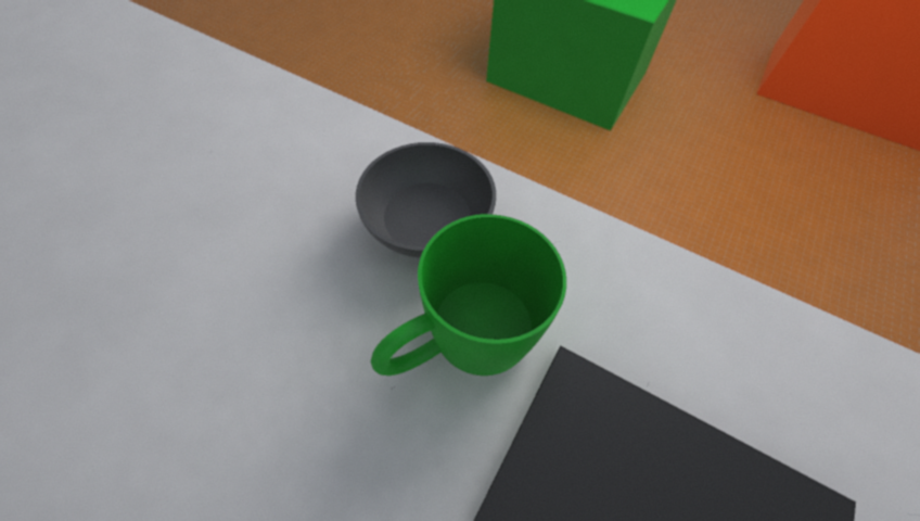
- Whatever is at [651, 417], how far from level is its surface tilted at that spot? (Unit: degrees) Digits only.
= 0
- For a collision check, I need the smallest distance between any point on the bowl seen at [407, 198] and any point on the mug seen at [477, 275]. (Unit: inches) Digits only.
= 0.4
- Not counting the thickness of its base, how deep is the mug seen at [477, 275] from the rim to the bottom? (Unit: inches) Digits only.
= 2.6
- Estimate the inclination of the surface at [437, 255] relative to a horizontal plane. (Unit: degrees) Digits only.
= 86
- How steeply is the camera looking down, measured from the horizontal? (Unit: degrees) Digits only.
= 58
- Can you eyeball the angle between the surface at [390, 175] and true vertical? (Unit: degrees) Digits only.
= 31
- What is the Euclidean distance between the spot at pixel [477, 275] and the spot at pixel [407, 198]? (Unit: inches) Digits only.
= 3.5
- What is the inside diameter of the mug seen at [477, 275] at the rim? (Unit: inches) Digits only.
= 3.0
